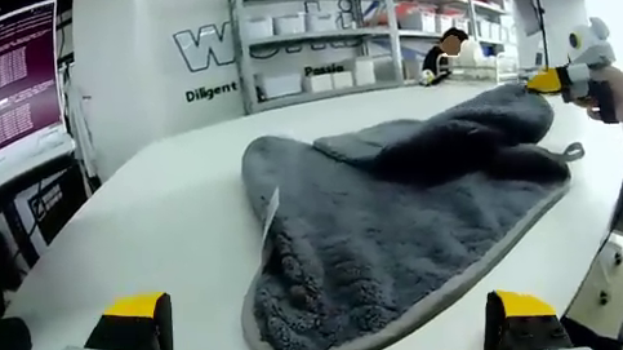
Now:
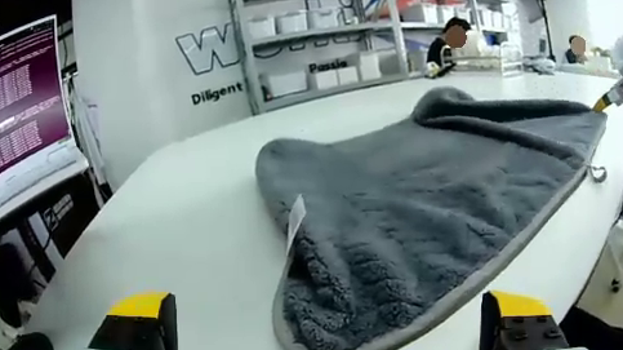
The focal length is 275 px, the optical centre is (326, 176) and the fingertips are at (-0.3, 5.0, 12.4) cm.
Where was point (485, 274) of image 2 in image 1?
[466, 279]
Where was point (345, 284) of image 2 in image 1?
[318, 284]
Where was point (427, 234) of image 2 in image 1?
[408, 236]
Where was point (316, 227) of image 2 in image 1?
[294, 224]
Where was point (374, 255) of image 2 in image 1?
[351, 255]
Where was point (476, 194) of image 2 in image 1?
[461, 197]
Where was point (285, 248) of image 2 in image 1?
[261, 242]
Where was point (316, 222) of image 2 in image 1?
[295, 218]
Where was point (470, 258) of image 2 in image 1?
[450, 263]
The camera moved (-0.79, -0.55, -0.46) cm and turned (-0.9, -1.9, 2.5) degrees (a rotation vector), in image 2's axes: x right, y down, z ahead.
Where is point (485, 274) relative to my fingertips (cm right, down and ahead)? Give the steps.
Same point in image 1: (466, 279)
Lens distortion: too large to triangulate
Depth by eye ~ 13.6 cm
Right of the camera ~ 9.4 cm
Down from the camera ~ 5.8 cm
Offset = (right, down, depth) - fingertips = (9.4, 5.8, 13.6) - (-0.3, 5.0, 12.4) = (9.7, 0.8, 1.2) cm
If I closed now, would that point be between the fingertips? no
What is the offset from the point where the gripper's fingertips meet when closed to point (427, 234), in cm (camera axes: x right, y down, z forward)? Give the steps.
Same point in image 1: (408, 236)
Lens distortion: small
Without the rotation = (408, 236) rotated by (0.9, 1.9, -2.5) degrees = (420, 228)
Parallax in x = 420 - 427 = -7 px, too small to triangulate
Depth by eye ~ 18.3 cm
Right of the camera ~ 7.2 cm
Down from the camera ~ 4.1 cm
Offset = (right, down, depth) - fingertips = (7.2, 4.1, 18.3) - (-0.3, 5.0, 12.4) = (7.5, -0.9, 5.9) cm
If I closed now, would that point be between the fingertips? no
